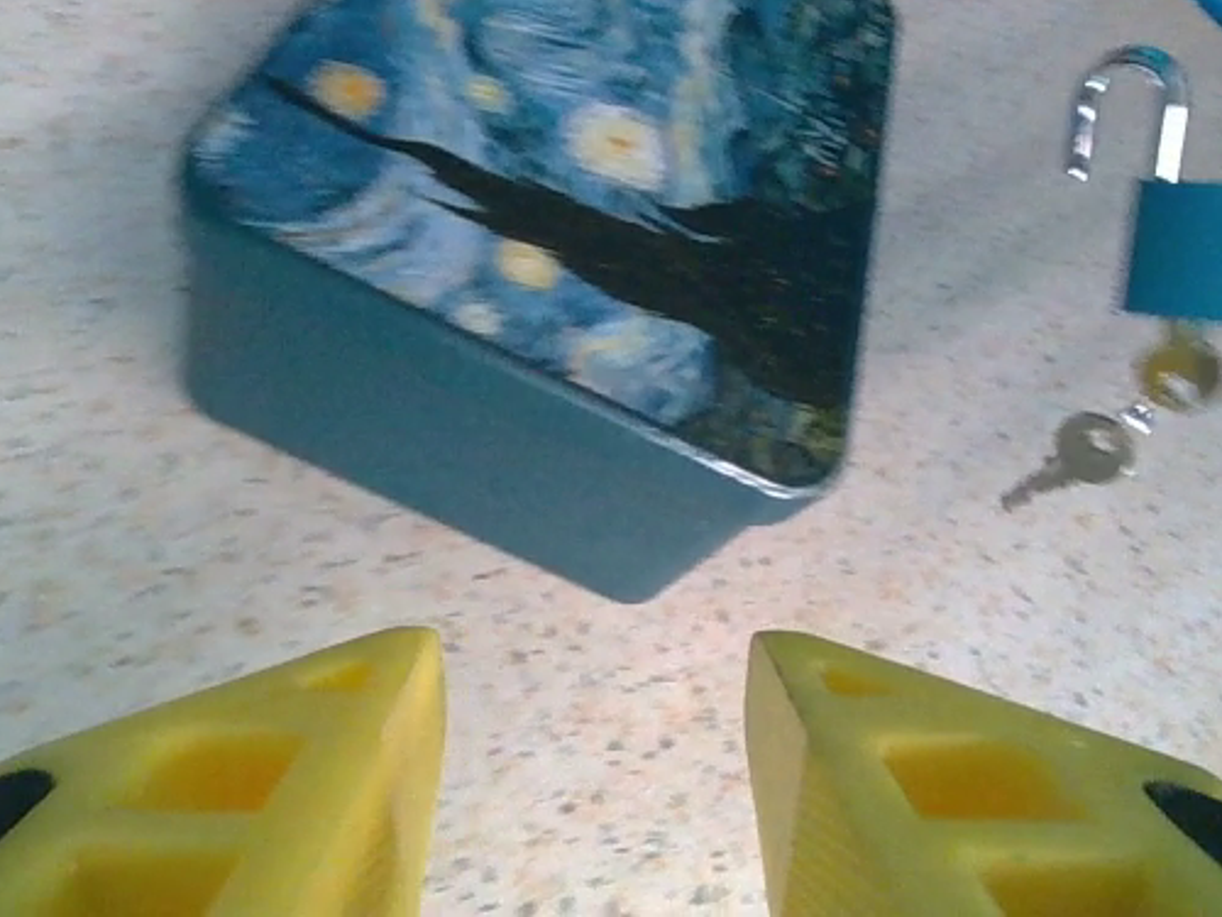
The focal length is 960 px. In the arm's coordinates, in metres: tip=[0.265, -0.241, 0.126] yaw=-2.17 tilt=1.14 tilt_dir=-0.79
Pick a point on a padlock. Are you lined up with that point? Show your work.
Padlock: pixel (1193, 267)
Going straight down, the gripper lands at: (371, 837)
Offset right in the picture ~ 0.107 m
Offset up in the picture ~ 0.078 m
Picture right, in the arm's axes = (cos(yaw), sin(yaw)) = (cos(-2.17), sin(-2.17)) = (-0.564, -0.826)
Picture up, in the arm's axes = (-sin(yaw), cos(yaw)) = (0.826, -0.564)
Move = offset right * picture right + offset up * picture up = 0.107 * (-0.564, -0.826) + 0.078 * (0.826, -0.564) = (0.004, -0.132) m
New position = tip + move = (0.265, -0.241) + (0.004, -0.132) = (0.269, -0.373) m
Distance to move = sqrt(0.004**2 + (-0.132)**2) = 0.132 m
Lined up (within 0.02 m)? 0.132 >= 0.02, so no
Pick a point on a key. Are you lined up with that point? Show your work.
Key: pixel (1181, 368)
Going straight down, the gripper lands at: (371, 837)
Offset right in the picture ~ 0.116 m
Offset up in the picture ~ 0.068 m
Picture right, in the arm's axes = (cos(yaw), sin(yaw)) = (cos(-2.17), sin(-2.17)) = (-0.564, -0.826)
Picture up, in the arm's axes = (-sin(yaw), cos(yaw)) = (0.826, -0.564)
Move = offset right * picture right + offset up * picture up = 0.116 * (-0.564, -0.826) + 0.068 * (0.826, -0.564) = (-0.009, -0.134) m
New position = tip + move = (0.265, -0.241) + (-0.009, -0.134) = (0.256, -0.375) m
Distance to move = sqrt((-0.009)**2 + (-0.134)**2) = 0.134 m
Lined up (within 0.02 m)? 0.134 >= 0.02, so no
